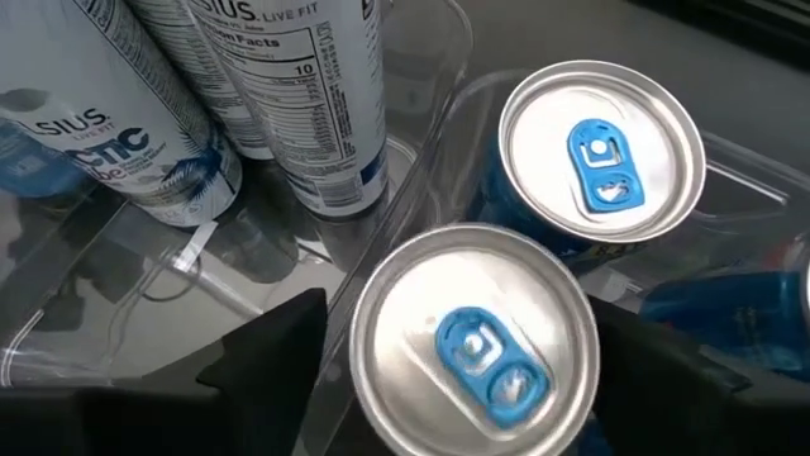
How much more must the gripper move forward for its fingers to be level with the blue-and-silver soda can at (41, 175)? In cm, please. Round it. Answer in JSON.
Answer:
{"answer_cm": 12}
Aligning with the blue-and-silver soda can at (41, 175). Lateral correction? Vertical correction? In cm, please. Round it. Answer in JSON. Positive means right and down.
Answer:
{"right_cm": -21, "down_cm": -1}
Determine how far the end effector tips are from the silver-topped soda can at (473, 341). In cm, please. Round it. Answer in JSON.
Answer:
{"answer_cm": 2}
